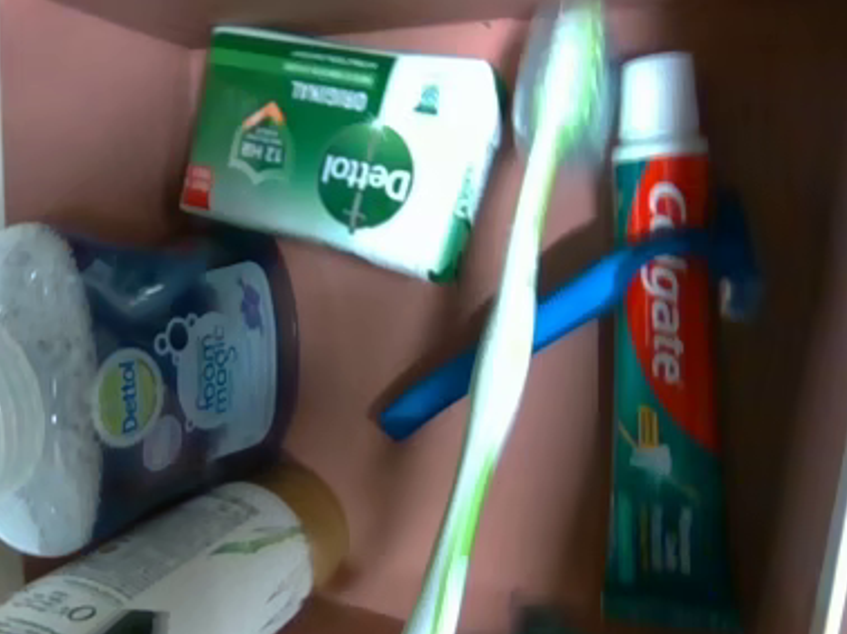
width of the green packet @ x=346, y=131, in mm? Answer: ~51 millimeters
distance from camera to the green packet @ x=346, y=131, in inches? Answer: ~7.5 inches
